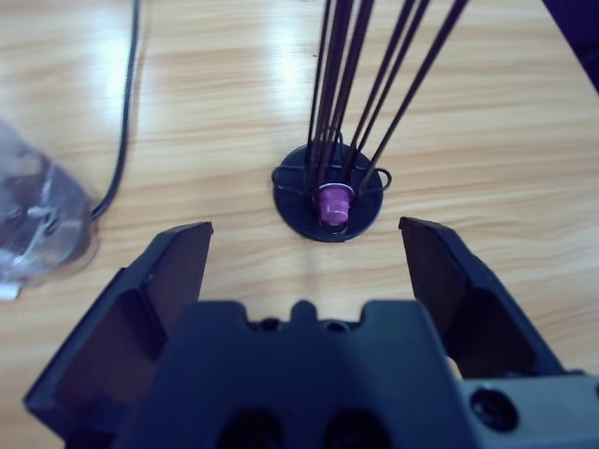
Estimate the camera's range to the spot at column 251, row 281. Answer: Around 25.2 centimetres
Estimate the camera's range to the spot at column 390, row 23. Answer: Around 36.2 centimetres
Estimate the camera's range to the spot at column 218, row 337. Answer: Around 5.3 centimetres
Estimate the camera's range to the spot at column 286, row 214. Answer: Around 26.6 centimetres
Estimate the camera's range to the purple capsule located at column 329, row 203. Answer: Around 23.6 centimetres
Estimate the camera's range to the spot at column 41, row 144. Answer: Around 27.6 centimetres
